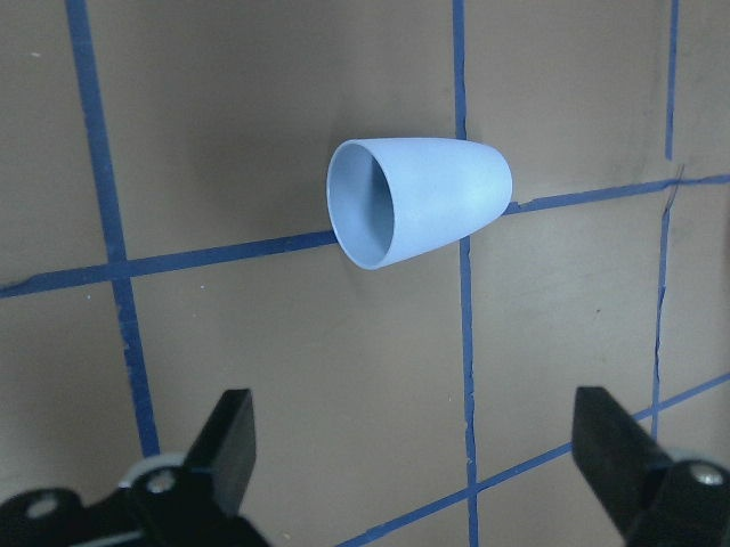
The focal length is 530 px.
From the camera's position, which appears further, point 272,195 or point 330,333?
point 330,333

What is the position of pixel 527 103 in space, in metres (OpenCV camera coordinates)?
(0.121, -0.133, 0.421)

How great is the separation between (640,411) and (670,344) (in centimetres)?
7.7

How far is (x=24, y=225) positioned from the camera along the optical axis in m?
0.28

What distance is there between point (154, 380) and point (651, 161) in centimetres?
46.4

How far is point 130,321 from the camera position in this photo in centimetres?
31.2

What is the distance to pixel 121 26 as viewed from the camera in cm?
28.5

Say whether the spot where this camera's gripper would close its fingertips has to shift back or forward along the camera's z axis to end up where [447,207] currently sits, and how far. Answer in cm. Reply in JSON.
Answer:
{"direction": "forward", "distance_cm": 15.7}

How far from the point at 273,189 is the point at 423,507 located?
11.30 inches

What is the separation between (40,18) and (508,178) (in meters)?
0.28

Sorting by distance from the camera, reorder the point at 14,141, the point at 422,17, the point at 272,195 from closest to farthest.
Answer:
the point at 14,141
the point at 272,195
the point at 422,17

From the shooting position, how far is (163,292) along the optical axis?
31.8cm

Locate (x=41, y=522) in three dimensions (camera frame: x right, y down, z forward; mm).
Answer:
(-56, 42, 89)

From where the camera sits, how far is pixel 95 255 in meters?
0.30

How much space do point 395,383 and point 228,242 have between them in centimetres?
16.6

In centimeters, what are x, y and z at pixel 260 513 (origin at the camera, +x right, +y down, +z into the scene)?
(-7.9, 16.9, 37.2)

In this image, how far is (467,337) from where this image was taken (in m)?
0.43

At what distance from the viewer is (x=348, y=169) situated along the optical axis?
0.34 metres

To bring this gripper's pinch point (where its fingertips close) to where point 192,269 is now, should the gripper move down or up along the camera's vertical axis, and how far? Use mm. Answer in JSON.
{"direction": "up", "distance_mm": 40}

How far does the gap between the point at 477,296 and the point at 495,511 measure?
0.671 ft

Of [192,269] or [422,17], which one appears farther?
[422,17]

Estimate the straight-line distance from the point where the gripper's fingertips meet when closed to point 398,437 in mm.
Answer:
273

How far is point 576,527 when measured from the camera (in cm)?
54.0

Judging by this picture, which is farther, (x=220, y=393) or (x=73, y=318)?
(x=220, y=393)

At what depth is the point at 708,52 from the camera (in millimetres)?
512

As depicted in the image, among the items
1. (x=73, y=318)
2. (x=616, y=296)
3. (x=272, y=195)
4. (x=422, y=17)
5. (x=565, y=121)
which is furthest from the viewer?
(x=616, y=296)

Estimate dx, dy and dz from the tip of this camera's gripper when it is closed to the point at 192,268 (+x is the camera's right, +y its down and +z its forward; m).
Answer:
(-0.122, -0.041, 0.164)
